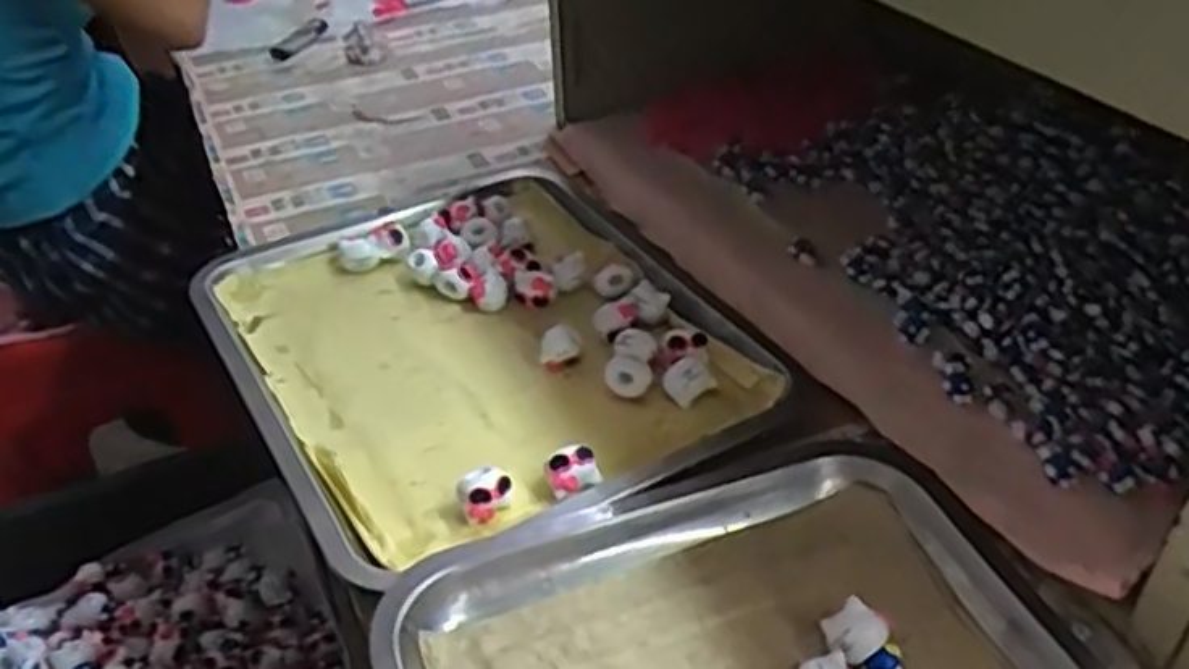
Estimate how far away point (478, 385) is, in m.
0.62
